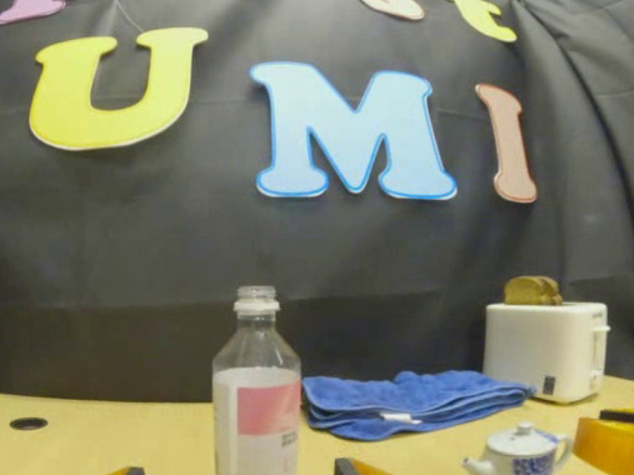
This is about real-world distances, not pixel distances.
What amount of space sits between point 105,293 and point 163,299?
9.5 cm

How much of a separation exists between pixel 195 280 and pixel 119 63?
50.2cm

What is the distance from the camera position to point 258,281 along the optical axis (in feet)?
2.052

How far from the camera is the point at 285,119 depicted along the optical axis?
2.272ft

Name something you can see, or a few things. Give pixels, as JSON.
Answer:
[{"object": "water bottle", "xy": [255, 420]}]

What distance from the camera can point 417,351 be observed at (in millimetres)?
685

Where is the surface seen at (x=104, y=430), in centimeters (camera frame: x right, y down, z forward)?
(-27.6, 29.0, 41.7)

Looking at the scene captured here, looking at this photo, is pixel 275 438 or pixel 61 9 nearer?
pixel 275 438

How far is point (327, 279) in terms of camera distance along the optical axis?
0.658 meters

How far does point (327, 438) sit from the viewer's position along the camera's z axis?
1.486ft

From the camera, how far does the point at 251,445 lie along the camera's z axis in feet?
0.737

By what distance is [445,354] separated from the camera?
703 millimetres

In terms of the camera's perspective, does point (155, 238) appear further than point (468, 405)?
Yes

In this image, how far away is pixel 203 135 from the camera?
25.52 inches

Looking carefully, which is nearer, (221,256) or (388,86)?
(221,256)

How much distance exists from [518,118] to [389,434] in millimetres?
876

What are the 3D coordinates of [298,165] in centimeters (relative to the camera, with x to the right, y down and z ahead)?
(-2.8, -14.1, 68.0)

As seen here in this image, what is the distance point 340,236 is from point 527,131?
2.064 feet
